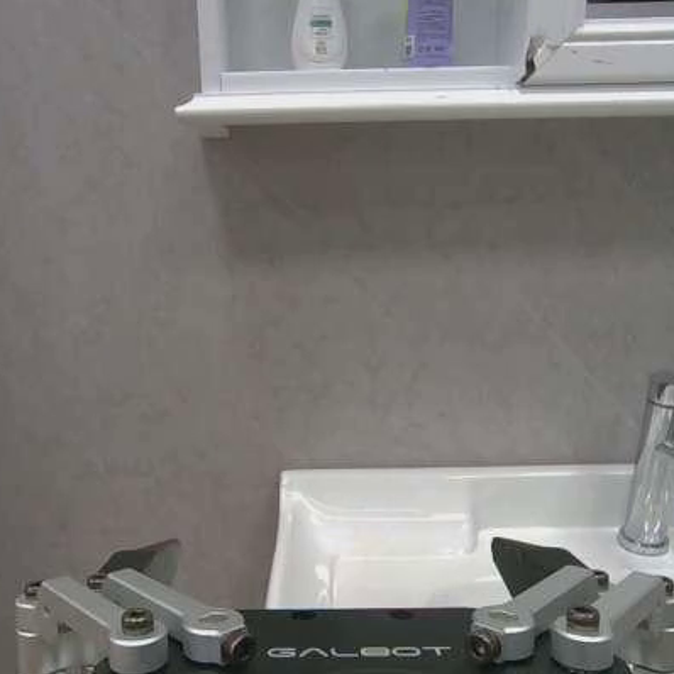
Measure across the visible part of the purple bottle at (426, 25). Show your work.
Actual span ~ 4.0 cm
Opposite edges: (407, 25), (453, 25)
Apparent span = 453 - 407 = 46 px
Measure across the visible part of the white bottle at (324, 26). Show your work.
Actual span ~ 4.6 cm
Opposite edges: (293, 26), (346, 26)
Apparent span = 346 - 293 = 53 px
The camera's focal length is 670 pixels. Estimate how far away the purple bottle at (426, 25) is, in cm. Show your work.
Depth = focal length * actual span / apparent span = 670 * 4.0 / 46 = 58.3 cm
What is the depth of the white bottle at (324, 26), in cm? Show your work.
Depth = focal length * actual span / apparent span = 670 * 4.6 / 53 = 58.2 cm
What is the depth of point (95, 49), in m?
0.668
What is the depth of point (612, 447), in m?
0.769
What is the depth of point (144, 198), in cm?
70.5
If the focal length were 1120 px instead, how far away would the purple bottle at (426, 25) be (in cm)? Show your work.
Depth = focal length * actual span / apparent span = 1120 * 4.0 / 46 = 97.4 cm
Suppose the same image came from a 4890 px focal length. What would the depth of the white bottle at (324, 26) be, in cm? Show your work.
Depth = focal length * actual span / apparent span = 4890 * 4.6 / 53 = 424.4 cm
